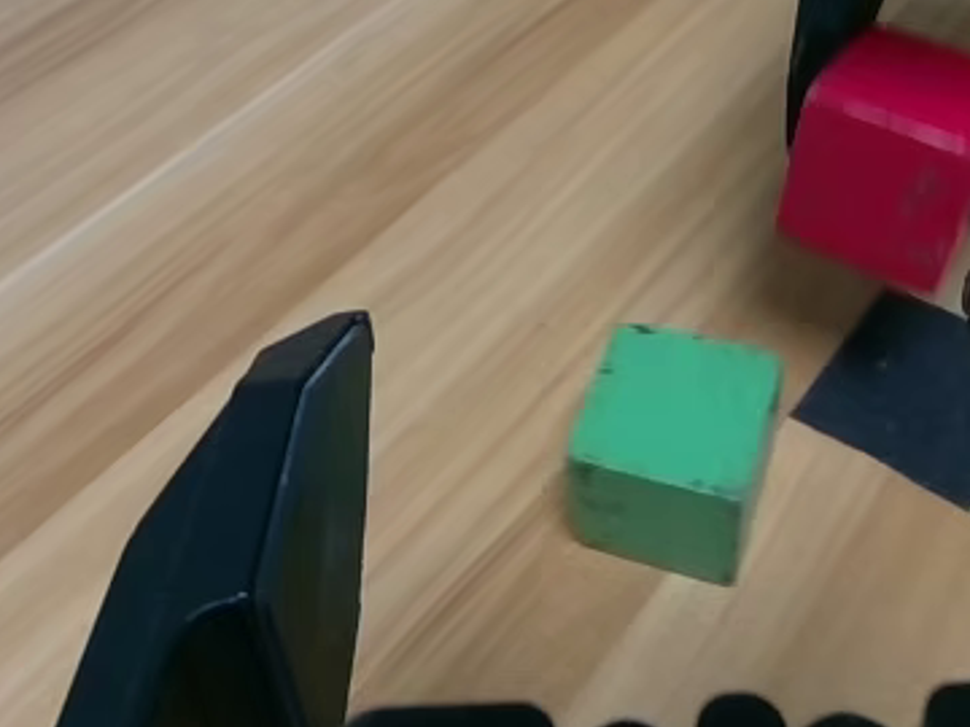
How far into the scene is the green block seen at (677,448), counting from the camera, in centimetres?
23.1 centimetres
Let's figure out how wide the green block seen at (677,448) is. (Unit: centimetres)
4.2 centimetres
